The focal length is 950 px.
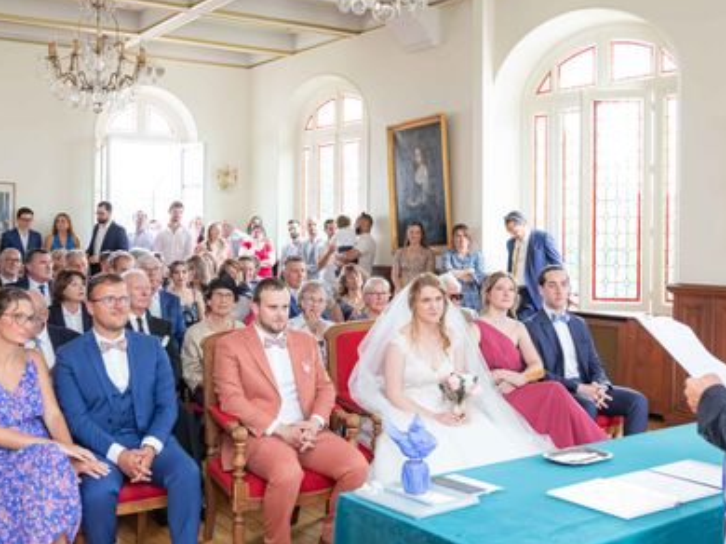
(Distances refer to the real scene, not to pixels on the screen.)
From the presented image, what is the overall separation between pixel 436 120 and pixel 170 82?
211 inches

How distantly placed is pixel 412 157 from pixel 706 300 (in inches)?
168

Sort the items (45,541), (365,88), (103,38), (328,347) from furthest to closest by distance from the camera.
(365,88)
(103,38)
(328,347)
(45,541)

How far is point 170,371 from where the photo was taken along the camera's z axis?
470 centimetres

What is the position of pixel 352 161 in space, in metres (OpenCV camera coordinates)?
(-0.13, -1.53, 13.04)

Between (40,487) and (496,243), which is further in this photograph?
(496,243)

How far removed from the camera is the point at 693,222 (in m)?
7.72

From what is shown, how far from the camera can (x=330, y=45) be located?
1257cm

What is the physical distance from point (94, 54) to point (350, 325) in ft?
18.1

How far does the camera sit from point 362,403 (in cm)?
503

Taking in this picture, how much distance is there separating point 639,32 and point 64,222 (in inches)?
300

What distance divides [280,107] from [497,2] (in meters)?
5.08

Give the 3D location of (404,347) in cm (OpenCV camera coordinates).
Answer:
(22, 40, 501)

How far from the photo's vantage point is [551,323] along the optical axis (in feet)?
18.9

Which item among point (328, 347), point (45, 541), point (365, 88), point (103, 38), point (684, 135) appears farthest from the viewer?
point (365, 88)

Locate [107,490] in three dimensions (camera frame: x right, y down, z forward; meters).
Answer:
(-1.09, 0.94, 4.17)

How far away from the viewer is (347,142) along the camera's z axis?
517 inches

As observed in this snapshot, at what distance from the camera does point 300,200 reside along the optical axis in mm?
14240

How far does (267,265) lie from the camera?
11.2 m

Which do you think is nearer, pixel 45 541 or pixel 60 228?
pixel 45 541

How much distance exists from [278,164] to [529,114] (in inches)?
203

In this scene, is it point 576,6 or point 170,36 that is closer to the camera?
point 576,6

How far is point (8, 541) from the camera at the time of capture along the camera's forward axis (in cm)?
396
